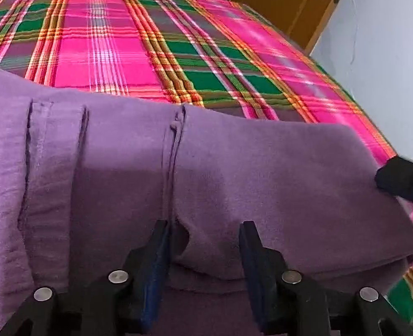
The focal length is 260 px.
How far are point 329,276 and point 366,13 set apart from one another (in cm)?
115.6

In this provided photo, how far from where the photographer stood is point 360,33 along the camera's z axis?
85.7 cm

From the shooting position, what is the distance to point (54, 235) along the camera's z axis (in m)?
0.097

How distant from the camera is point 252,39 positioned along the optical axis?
0.406 meters

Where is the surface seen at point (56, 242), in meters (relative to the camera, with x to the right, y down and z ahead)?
(-0.065, 0.033, 0.095)

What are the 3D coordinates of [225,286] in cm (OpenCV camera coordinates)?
(0.9, 5.8, 11.6)

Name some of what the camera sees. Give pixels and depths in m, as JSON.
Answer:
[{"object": "purple garment", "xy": [111, 175], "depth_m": 0.133}]

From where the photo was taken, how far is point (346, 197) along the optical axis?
157 millimetres

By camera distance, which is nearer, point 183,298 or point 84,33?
point 183,298

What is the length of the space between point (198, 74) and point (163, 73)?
4.0 centimetres

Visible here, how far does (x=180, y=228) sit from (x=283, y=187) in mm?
70

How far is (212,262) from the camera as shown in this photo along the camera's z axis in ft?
0.381

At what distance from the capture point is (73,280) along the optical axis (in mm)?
94

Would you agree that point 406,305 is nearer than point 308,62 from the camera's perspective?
Yes

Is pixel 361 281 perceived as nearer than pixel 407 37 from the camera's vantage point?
Yes

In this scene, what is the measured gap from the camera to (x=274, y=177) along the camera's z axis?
16.0cm

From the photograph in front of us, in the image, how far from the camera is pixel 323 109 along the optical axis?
30.6 cm

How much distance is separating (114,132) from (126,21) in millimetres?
249
